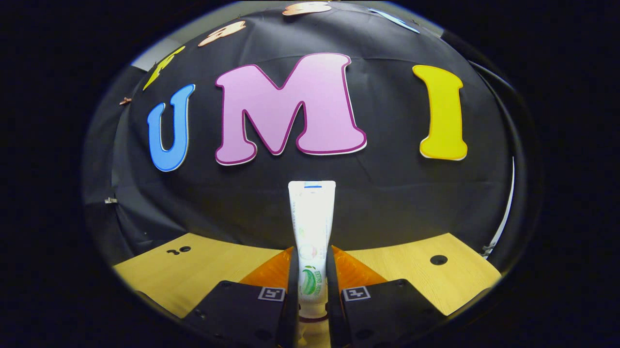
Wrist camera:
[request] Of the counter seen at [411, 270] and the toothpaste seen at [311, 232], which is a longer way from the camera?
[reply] counter
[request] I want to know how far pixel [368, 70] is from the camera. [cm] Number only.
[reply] 27.5
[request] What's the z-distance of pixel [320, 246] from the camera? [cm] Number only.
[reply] 11.7
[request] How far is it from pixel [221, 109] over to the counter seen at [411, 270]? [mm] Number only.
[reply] 686
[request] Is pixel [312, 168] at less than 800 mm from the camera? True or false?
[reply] true
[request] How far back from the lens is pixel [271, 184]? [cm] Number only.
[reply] 37.1
